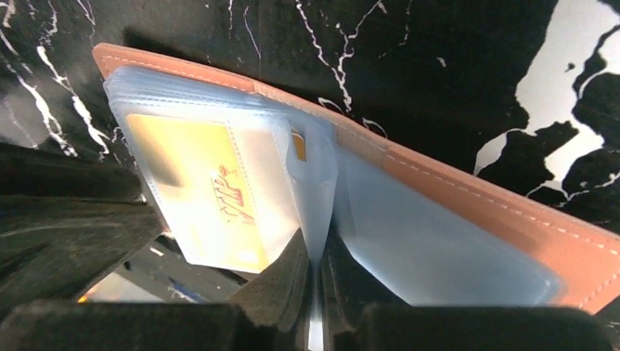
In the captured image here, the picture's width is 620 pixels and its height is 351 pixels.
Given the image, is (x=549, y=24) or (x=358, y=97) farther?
(x=358, y=97)

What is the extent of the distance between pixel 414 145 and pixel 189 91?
2.65 inches

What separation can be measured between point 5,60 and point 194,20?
0.130 meters

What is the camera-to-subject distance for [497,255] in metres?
0.103

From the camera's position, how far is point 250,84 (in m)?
0.116

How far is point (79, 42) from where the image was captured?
145mm

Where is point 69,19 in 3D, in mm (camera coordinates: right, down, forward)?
(-82, -53, 138)

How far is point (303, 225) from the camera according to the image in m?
0.120

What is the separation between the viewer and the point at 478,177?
0.100 meters

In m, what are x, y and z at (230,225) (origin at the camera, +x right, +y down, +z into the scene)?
(-0.031, 0.019, 0.158)

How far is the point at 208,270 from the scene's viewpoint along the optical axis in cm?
26.7

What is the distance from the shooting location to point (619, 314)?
0.108 metres

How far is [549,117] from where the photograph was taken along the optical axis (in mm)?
80

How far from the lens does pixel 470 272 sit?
112mm

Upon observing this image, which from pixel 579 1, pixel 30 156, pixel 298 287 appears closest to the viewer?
pixel 579 1

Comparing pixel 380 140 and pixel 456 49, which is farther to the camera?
pixel 380 140

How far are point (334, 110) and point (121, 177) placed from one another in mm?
76

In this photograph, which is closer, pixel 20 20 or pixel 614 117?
pixel 614 117

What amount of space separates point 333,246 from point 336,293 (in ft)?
0.115

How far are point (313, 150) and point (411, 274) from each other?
0.051 meters

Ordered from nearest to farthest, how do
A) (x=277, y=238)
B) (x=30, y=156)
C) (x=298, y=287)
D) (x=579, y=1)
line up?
(x=579, y=1)
(x=298, y=287)
(x=30, y=156)
(x=277, y=238)

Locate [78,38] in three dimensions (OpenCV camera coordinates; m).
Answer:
(-0.081, -0.048, 0.143)

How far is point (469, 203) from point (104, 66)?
129mm
